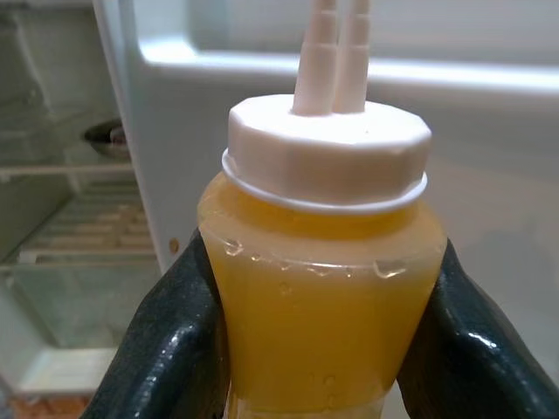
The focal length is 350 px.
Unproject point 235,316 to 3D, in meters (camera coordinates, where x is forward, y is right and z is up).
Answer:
(0.061, -0.008, -0.019)

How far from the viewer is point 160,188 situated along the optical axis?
0.860 ft

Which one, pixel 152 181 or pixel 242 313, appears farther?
pixel 152 181

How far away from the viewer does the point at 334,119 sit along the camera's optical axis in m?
0.062

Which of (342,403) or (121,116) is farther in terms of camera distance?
(121,116)

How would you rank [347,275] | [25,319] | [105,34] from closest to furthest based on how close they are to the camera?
1. [347,275]
2. [105,34]
3. [25,319]

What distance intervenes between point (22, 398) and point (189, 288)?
818 millimetres

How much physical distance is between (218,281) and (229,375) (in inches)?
0.80

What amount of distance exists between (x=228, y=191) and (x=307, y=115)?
20 millimetres

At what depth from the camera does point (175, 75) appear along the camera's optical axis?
215mm

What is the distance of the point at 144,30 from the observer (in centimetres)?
20.5

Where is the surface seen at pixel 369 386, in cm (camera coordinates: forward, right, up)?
(6.5, 1.7, -3.3)

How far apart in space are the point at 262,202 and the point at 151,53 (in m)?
0.191

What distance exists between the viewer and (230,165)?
64 mm

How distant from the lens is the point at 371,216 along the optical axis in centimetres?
6.0

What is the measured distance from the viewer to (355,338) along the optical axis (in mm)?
59

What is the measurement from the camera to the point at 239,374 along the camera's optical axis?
6.7cm
